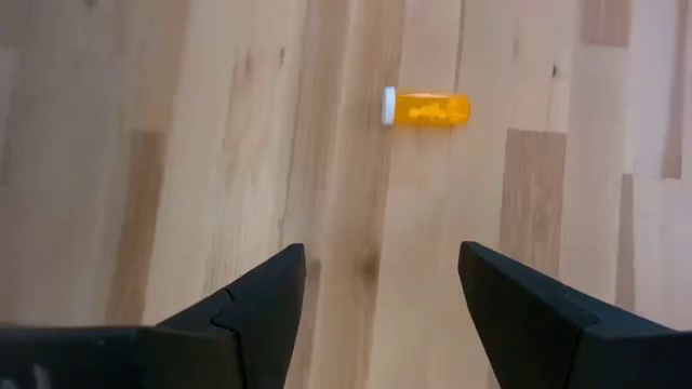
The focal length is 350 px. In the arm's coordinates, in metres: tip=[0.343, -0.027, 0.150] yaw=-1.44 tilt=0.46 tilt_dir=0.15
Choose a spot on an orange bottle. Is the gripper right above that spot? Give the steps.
Orange bottle: at (428, 109)
Going straight down, the gripper lands at: (366, 247)
Error right in the image ≈ 0.046 m
Error up in the image ≈ 0.100 m
Image right, in the arm's axes = (cos(yaw), sin(yaw)) = (cos(-1.44), sin(-1.44)) = (0.130, -0.991)
Image up, in the arm's axes = (-sin(yaw), cos(yaw)) = (0.991, 0.130)
Move = error right × image right + error up × image up = 0.046 × (0.130, -0.991) + 0.100 × (0.991, 0.130) = (0.105, -0.033) m
Target = tip + move = (0.343, -0.027) + (0.105, -0.033) = (0.448, -0.060) m
Distance to move = √(0.105² + (-0.033)²) = 0.110 m
Lined up (within 0.02 m)? 0.110 ≥ 0.02, so no
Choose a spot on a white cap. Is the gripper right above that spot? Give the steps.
White cap: at (390, 91)
Going straight down, the gripper lands at: (366, 247)
Error right in the image ≈ 0.019 m
Error up in the image ≈ 0.113 m
Image right, in the arm's axes = (cos(yaw), sin(yaw)) = (cos(-1.44), sin(-1.44)) = (0.130, -0.991)
Image up, in the arm's axes = (-sin(yaw), cos(yaw)) = (0.991, 0.130)
Move = error right × image right + error up × image up = 0.019 × (0.130, -0.991) + 0.113 × (0.991, 0.130) = (0.114, -0.004) m
Target = tip + move = (0.343, -0.027) + (0.114, -0.004) = (0.457, -0.031) m
Distance to move = √(0.114² + (-0.004)²) = 0.114 m
Lined up (within 0.02 m)? 0.114 ≥ 0.02, so no
